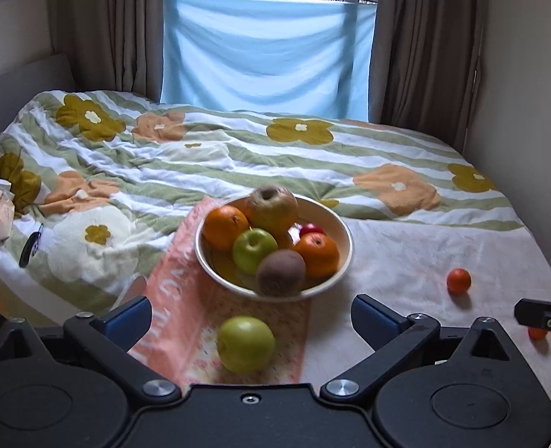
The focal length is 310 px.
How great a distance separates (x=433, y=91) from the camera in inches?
52.85

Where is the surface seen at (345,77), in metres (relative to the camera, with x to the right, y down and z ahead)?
(0.390, -0.788, 1.514)

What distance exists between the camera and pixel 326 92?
156.6 cm

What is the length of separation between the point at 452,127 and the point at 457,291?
1391mm

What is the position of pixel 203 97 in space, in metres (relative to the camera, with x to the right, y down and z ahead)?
(-0.391, -0.704, 1.591)

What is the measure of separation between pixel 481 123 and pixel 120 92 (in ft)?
5.948

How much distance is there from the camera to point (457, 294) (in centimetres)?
36.3

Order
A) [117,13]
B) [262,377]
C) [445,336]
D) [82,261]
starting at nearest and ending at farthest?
[445,336] → [262,377] → [82,261] → [117,13]

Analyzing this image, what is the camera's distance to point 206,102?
1606 mm

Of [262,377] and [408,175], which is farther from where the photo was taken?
[408,175]

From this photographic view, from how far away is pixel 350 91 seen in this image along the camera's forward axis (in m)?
1.562

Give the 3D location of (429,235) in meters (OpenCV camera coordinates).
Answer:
(0.252, 0.018, 0.462)

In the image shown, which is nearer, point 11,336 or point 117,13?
point 11,336

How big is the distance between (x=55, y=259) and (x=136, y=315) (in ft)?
2.155

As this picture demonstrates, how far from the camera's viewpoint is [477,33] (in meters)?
1.061

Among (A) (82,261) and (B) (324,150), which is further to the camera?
(B) (324,150)

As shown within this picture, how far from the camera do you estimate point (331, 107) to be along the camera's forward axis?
1614 millimetres

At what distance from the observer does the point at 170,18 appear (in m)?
1.315

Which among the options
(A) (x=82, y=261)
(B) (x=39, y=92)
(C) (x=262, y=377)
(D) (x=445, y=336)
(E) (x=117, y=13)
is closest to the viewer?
(D) (x=445, y=336)

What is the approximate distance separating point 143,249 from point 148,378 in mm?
647

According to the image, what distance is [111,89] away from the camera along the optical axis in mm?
1367

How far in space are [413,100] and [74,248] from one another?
1.589 metres

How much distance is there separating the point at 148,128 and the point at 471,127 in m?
1.554
